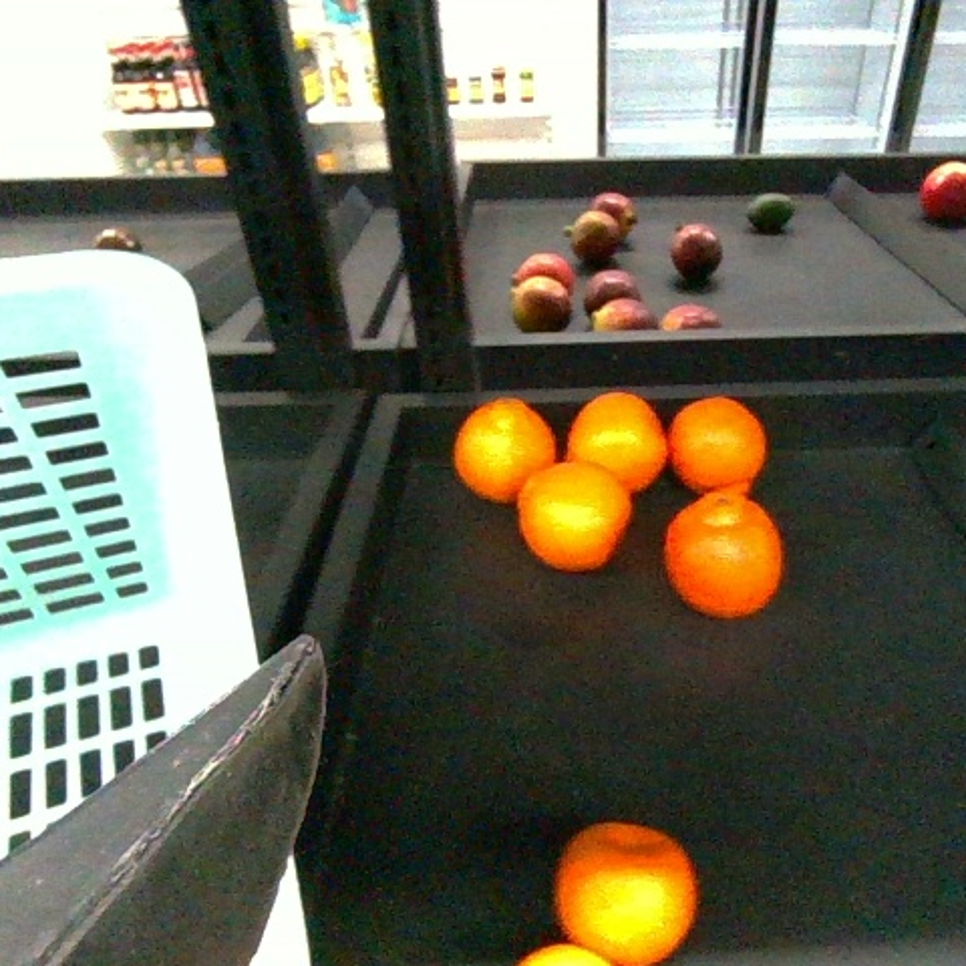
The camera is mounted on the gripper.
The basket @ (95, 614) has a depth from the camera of 38.2 centimetres.
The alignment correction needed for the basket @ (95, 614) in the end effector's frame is 24.5 centimetres to the left and 17.3 centimetres down.
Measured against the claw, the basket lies left.
